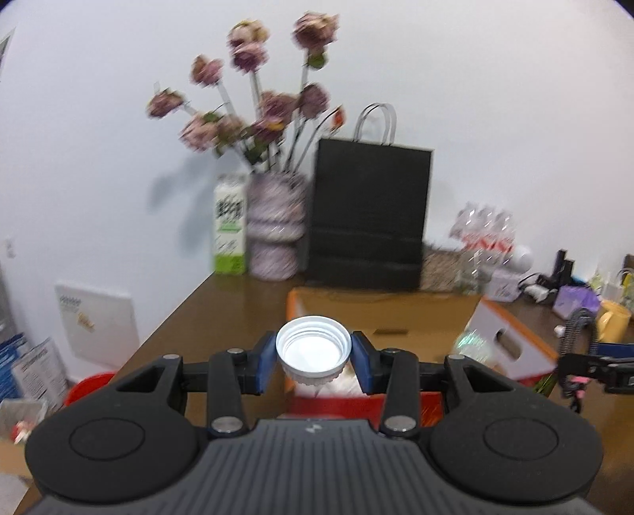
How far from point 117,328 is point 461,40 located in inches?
57.90

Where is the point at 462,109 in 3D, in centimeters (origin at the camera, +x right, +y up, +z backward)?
(40.4, 42.6, -65.9)

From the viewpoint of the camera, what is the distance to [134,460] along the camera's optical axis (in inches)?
1.58

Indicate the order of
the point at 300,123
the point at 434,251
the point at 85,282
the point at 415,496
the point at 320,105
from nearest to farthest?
the point at 415,496, the point at 320,105, the point at 300,123, the point at 434,251, the point at 85,282

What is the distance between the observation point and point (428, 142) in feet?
2.278

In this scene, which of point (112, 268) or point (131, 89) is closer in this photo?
point (131, 89)

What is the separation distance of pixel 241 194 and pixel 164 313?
0.502 m

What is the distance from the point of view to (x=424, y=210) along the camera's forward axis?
2.064ft

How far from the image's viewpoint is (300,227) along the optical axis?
2.221 feet

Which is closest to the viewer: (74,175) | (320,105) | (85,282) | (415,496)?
(415,496)

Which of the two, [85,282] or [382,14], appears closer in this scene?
[382,14]

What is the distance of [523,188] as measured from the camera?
27.89 inches

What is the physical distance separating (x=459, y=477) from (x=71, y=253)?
122.3 centimetres

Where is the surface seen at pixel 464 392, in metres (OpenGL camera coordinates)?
(0.043, -0.037, -0.072)

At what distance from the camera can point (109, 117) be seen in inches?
27.08

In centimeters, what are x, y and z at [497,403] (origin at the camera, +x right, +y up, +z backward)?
(4.7, -3.6, -5.9)

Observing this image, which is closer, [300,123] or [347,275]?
[300,123]

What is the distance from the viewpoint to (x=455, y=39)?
0.591 m

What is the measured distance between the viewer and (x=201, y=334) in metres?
0.440

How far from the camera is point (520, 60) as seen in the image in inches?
22.94

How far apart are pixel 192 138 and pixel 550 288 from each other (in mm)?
1060

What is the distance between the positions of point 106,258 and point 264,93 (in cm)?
76.3

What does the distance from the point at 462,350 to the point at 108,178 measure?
1.019 metres
